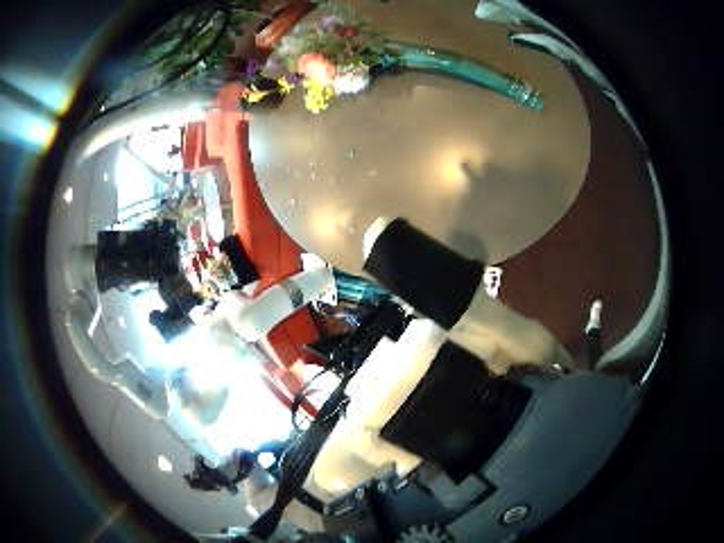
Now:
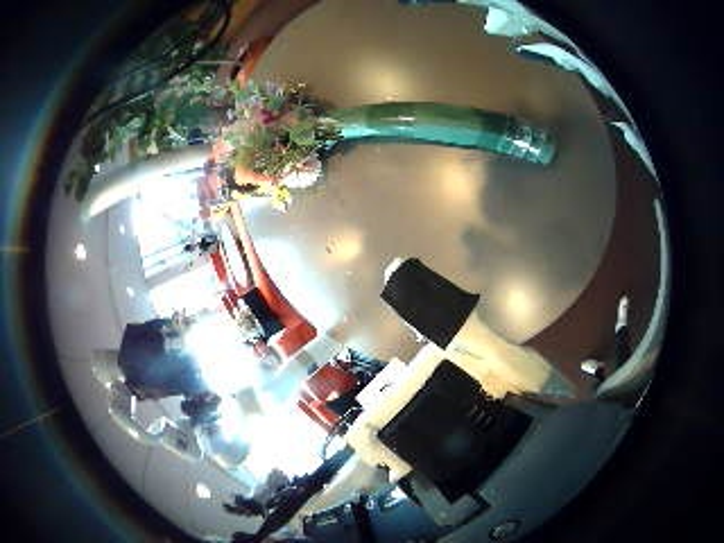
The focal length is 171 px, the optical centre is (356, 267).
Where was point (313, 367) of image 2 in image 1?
[298, 298]
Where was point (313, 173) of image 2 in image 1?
[362, 82]
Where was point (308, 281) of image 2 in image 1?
[317, 192]
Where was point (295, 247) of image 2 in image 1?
[311, 156]
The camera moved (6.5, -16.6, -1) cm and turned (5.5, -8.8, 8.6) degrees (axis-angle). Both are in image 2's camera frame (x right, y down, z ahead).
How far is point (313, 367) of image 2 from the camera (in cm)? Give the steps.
Same point in image 1: (298, 298)
Lens distortion: too large to triangulate
Estimated depth ~ 48.8 cm
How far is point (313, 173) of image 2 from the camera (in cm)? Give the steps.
Same point in image 1: (362, 82)
Lens distortion: too large to triangulate
Estimated depth ~ 24.5 cm
